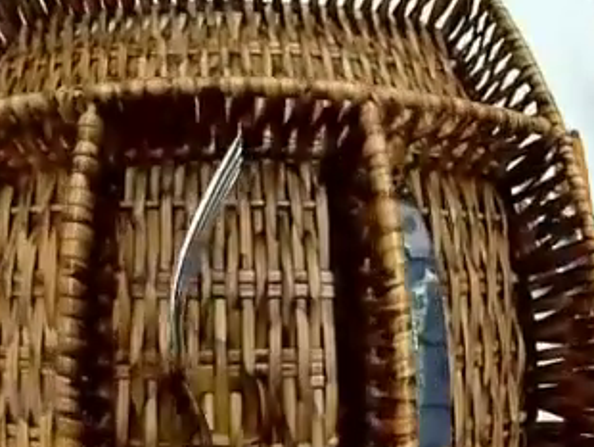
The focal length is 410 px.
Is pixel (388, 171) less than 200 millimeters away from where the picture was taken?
yes
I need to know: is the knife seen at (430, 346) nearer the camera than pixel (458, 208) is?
yes
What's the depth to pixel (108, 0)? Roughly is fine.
about 164 millimeters
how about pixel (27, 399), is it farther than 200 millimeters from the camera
no
